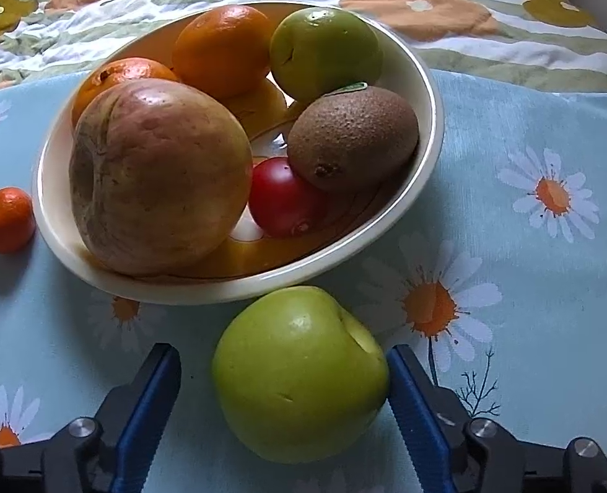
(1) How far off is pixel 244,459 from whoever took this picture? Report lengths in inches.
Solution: About 4.8 inches.
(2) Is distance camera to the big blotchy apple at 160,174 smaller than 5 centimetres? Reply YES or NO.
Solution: NO.
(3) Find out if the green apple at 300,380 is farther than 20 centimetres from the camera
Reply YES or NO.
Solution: NO.
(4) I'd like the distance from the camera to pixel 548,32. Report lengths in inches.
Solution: Looks like 20.8 inches.
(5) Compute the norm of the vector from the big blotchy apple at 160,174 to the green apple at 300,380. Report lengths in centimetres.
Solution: 6.6 centimetres
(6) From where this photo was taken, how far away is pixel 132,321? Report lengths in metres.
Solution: Estimated at 0.151 metres.
